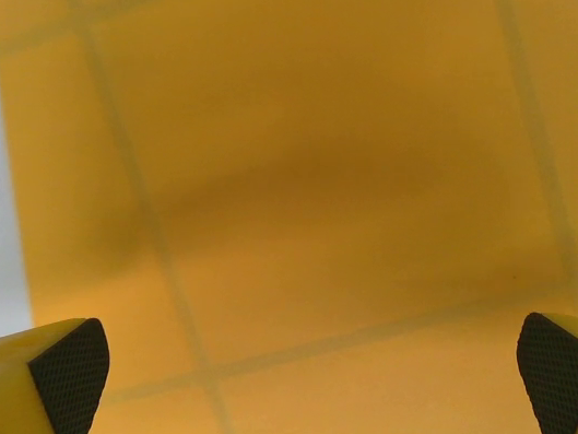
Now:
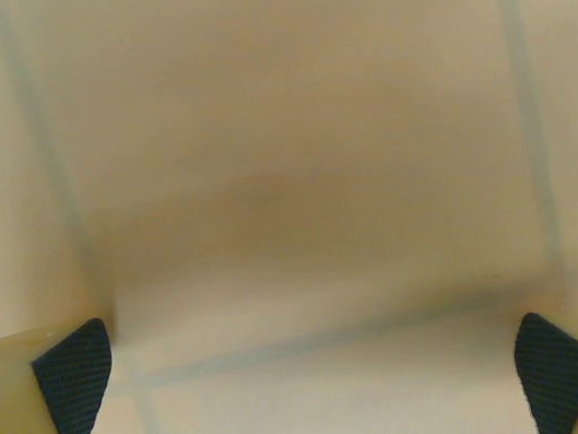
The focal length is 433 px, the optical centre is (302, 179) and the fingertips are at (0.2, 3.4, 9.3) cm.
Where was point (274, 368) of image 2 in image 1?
[324, 361]
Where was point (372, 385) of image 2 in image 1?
[404, 380]
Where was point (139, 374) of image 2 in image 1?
[208, 365]
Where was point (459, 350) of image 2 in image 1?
[478, 349]
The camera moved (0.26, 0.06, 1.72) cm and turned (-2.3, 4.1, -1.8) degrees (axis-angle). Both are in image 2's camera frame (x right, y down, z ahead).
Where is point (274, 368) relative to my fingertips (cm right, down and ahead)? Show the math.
Match in image 1: (324, 361)
Lens distortion: small
Without the rotation = (324, 361) rotated by (2.3, -4.1, 1.8) degrees = (288, 341)
Disparity in y = 341 - 368 = -27 px
Pixels from centre = 341 - 179 = 162 px
Depth = (focal length * move down - pixels from centre * move ahead) / disparity = (433 * 0.06 - 162 * 1.72) / (-27) = (25.98 - 278.64) / (-27) = -252.66 / (-27) = 9.4 cm
Right of the camera = (x - centre x) * depth / focal length = (274 - 302) * 9.4 / 433 = -0.6 cm
Down from the camera = (y - centre y) * depth / focal length = (368 - 179) * 9.4 / 433 = 4.1 cm
Offset = (right, down, depth) - fingertips = (-0.6, 4.1, 9.4) - (0.2, 3.4, 9.3) = (-0.8, 0.7, 0.1) cm
Would the fingertips close on that exact spot? yes
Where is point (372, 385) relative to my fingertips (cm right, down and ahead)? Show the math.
Match in image 1: (404, 380)
Lens distortion: small
Without the rotation = (404, 380) rotated by (2.3, -4.1, 1.8) degrees = (364, 359)
Disparity in y = 359 - 385 = -26 px
Pixels from centre = 359 - 179 = 180 px
Depth = (focal length * move down - pixels from centre * move ahead) / disparity = (433 * 0.06 - 180 * 1.72) / (-26) = (25.98 - 309.6) / (-26) = -283.62 / (-26) = 10.9 cm
Right of the camera = (x - centre x) * depth / focal length = (372 - 302) * 10.9 / 433 = 1.8 cm
Down from the camera = (y - centre y) * depth / focal length = (385 - 179) * 10.9 / 433 = 5.2 cm
Offset = (right, down, depth) - fingertips = (1.8, 5.2, 10.9) - (0.2, 3.4, 9.3) = (1.6, 1.8, 1.6) cm
Would the fingertips close on that exact spot? no
